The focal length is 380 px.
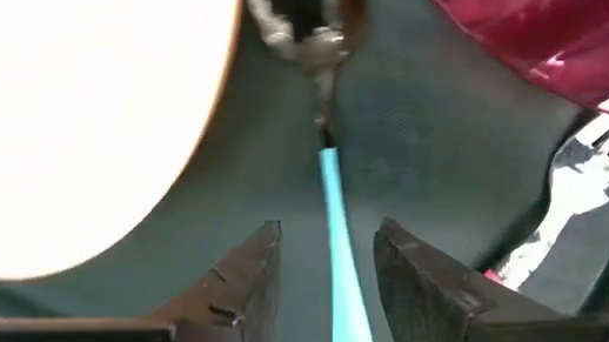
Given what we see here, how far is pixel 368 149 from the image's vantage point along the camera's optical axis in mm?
150

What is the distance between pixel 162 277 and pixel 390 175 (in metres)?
0.121

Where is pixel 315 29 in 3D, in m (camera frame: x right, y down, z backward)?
(0.004, -0.051, -0.139)

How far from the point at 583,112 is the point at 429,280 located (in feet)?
0.335

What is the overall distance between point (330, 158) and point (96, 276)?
14.1 cm

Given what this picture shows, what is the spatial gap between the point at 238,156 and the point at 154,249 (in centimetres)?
6.6

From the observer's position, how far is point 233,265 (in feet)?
0.249

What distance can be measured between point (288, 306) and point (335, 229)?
45 millimetres

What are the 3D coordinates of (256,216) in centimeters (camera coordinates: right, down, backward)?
(-2.1, 2.0, -16.7)

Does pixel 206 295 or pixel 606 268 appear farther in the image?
pixel 606 268

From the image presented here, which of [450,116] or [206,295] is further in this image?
[450,116]

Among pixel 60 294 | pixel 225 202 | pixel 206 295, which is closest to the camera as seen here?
pixel 206 295

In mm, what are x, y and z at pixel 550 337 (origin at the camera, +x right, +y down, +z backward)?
(28, 19, -43)

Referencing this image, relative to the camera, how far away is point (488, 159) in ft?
0.462

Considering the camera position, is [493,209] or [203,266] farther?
[203,266]

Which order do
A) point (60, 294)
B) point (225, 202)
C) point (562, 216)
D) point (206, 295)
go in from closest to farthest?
point (206, 295) → point (562, 216) → point (225, 202) → point (60, 294)

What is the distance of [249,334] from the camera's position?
6.4 centimetres

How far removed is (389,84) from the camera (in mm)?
143

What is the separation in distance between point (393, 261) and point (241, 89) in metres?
0.097

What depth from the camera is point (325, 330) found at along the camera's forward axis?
17.3 cm

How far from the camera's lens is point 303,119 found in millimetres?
152

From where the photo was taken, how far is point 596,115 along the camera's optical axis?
130 millimetres

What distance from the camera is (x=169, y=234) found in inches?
7.08
